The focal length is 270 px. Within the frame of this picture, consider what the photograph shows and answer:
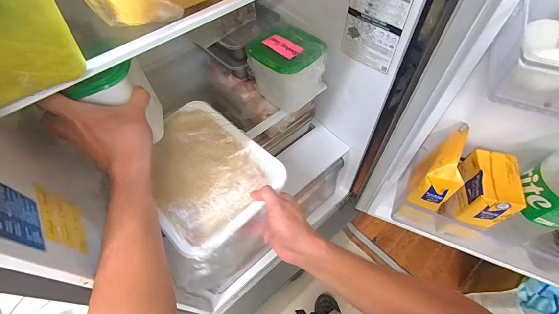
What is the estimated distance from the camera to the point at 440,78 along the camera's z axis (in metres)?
0.41

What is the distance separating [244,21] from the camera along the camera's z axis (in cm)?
57.9

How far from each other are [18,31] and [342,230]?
4.620ft

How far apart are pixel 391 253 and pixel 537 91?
118.8 cm

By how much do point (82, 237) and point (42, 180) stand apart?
3.90 inches

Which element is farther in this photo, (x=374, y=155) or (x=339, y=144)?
(x=339, y=144)

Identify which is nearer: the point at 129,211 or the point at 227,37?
the point at 129,211

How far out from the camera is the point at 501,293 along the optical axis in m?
0.95

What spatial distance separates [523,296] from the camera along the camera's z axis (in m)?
0.96

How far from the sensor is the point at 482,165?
44.2cm

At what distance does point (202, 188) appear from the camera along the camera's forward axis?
43.5 cm

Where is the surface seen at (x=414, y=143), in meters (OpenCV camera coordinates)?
(0.251, -0.026, 0.511)

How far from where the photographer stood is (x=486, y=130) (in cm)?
46.7

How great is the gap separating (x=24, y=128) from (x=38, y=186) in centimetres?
9.4

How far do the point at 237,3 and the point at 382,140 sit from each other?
0.40 metres

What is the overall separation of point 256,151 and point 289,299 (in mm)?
1092

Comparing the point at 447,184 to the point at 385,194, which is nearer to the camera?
the point at 447,184

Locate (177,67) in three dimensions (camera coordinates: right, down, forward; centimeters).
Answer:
(-26.6, -23.5, 71.8)

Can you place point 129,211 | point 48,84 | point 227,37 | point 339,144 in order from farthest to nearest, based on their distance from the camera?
point 339,144 → point 227,37 → point 129,211 → point 48,84

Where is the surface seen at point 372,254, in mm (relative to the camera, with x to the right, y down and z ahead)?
(462, 482, 1357)

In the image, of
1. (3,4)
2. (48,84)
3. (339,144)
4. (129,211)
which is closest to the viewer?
(3,4)

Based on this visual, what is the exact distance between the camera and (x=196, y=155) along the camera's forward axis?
1.510 ft

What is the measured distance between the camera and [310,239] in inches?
14.30
